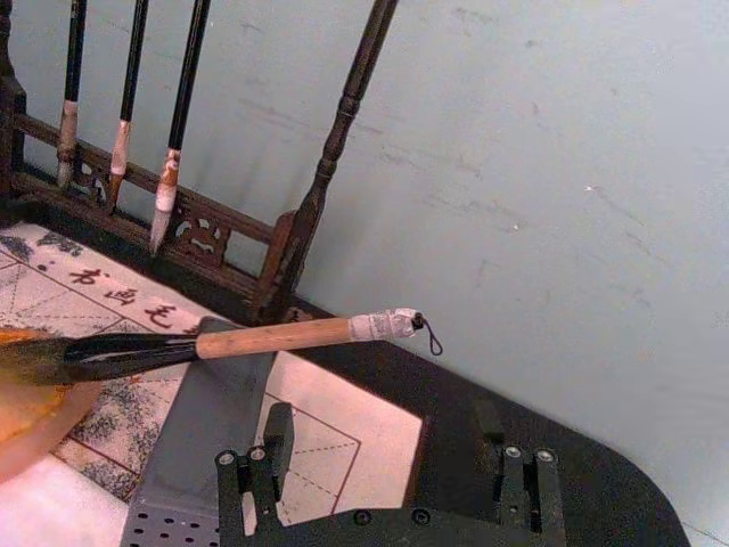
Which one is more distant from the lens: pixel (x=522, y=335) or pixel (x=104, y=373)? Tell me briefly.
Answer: For pixel (x=522, y=335) versus pixel (x=104, y=373), the deeper object is pixel (x=522, y=335).
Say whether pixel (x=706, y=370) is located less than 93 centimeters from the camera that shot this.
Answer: yes
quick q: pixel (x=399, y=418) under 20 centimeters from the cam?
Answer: no
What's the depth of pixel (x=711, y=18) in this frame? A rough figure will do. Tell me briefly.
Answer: The camera sees pixel (x=711, y=18) at a depth of 30 centimeters.
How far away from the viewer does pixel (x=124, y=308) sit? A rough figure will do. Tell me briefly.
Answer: Seen from the camera, pixel (x=124, y=308) lies at a depth of 35 centimeters.
